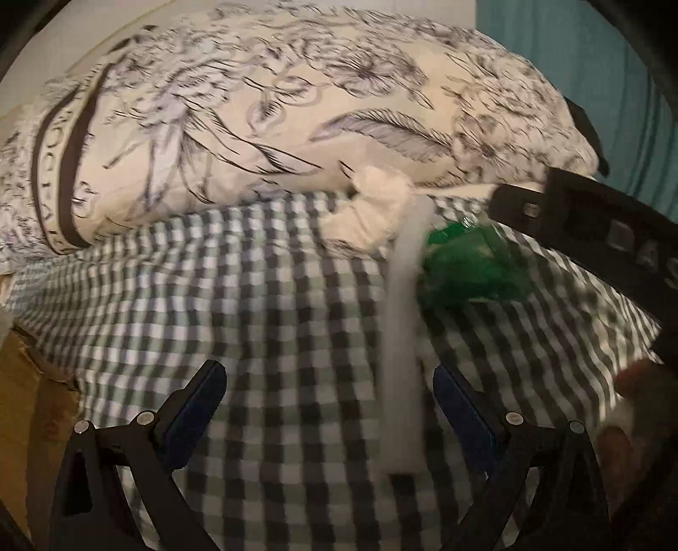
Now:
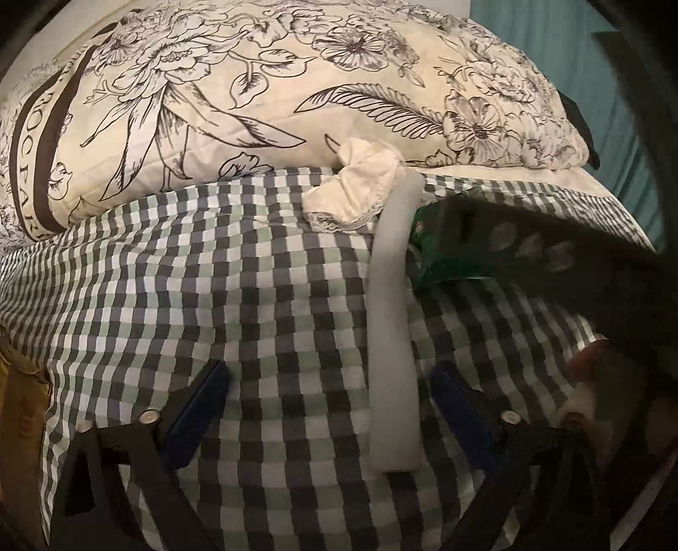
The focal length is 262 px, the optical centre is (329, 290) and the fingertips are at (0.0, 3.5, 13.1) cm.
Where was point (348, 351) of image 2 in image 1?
[360, 367]
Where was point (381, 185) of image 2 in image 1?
[393, 213]
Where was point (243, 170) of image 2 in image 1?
[263, 195]
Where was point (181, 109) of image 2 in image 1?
[202, 136]
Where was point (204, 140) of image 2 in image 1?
[225, 167]
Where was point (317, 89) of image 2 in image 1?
[330, 116]
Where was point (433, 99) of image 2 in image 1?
[442, 120]
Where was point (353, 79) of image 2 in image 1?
[365, 105]
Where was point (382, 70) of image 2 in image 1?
[392, 95]
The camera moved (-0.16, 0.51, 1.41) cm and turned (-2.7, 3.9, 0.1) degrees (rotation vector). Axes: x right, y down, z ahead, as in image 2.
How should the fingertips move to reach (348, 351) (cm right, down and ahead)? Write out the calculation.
Same point in image 1: (360, 367)
Lens distortion: small
Without the rotation = (360, 367) rotated by (2.7, -3.9, -0.1) degrees = (342, 353)
Parallax in x = 342 − 348 = -6 px, too small to triangulate
Depth ≈ 10.8 cm
Right of the camera = (x − centre x) × depth ÷ focal length = (348 − 329) × 10.8 ÷ 262 = 0.8 cm
Down from the camera = (y − centre y) × depth ÷ focal length = (351 − 290) × 10.8 ÷ 262 = 2.5 cm
Offset = (right, down, depth) − fingertips = (0.8, 2.5, 10.8) − (0.0, 3.5, 13.1) = (0.8, -1.0, -2.3) cm
Is that point where the fingertips would close? maybe
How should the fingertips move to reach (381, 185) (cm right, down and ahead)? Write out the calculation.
Same point in image 1: (393, 213)
Lens distortion: too large to triangulate
Depth ≈ 15.4 cm
Right of the camera ≈ 3.3 cm
Down from the camera ≈ -6.6 cm
Offset = (right, down, depth) − fingertips = (3.3, -6.6, 15.4) − (0.0, 3.5, 13.1) = (3.3, -10.1, 2.3) cm
Is that point where the fingertips would close? no
